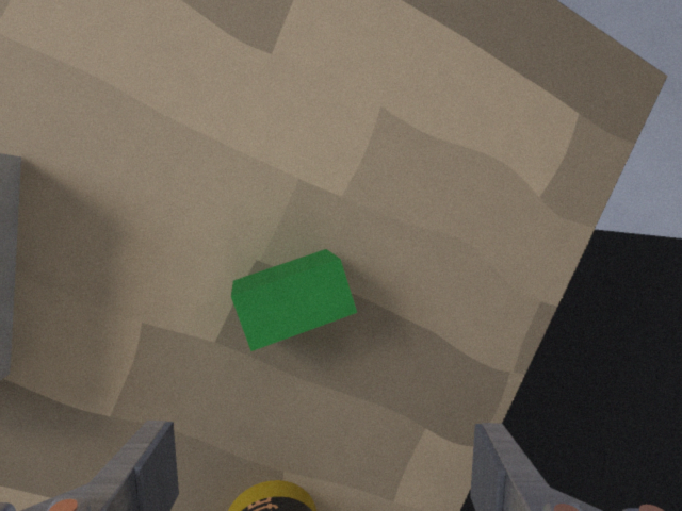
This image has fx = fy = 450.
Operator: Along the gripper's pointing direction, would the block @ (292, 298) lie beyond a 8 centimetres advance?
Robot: yes
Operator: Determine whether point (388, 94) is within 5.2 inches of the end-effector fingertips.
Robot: no
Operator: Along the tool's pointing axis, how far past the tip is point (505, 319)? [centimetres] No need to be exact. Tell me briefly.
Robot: For the fingertips to be even with point (505, 319), the arm must advance 17 centimetres.
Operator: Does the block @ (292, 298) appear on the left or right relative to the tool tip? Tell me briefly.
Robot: The block @ (292, 298) is positioned to the gripper's left.
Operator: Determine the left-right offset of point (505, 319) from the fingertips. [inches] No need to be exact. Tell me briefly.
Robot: The side-to-side move that centers the gripper on point (505, 319) is 4 inches to the right.
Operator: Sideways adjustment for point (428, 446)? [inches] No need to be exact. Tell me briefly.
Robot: The left/right gap between the gripper fingers and point (428, 446) measures 2 inches to the right.
